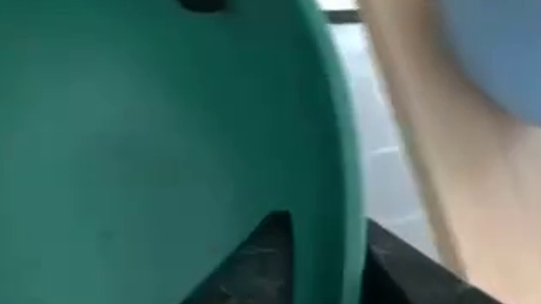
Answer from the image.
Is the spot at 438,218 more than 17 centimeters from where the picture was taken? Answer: yes
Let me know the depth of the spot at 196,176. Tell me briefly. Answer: 15.6 centimeters or so.
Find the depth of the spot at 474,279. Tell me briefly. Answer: Approximately 23.2 centimeters.
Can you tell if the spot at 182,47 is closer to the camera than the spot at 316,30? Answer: no
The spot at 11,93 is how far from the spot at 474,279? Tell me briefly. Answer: 18.8 centimeters
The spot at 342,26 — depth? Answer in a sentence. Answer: Its depth is about 45.2 centimeters.
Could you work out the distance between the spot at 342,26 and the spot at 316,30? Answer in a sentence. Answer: It's about 36.2 centimeters.
